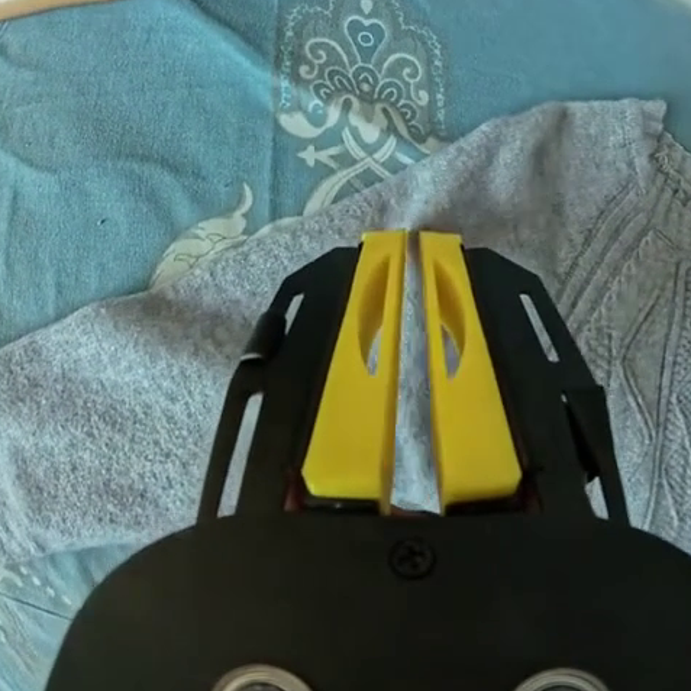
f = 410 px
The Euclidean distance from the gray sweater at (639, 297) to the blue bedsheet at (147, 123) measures thirty-two centimetres.
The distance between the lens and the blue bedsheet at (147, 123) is nineteen centimetres.
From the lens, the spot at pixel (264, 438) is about eight centimetres away.
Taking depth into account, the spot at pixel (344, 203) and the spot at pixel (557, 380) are sixteen centimetres apart.
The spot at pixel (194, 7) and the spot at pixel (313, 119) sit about ten centimetres from each other.
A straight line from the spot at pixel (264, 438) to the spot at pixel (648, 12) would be forty-two centimetres long.
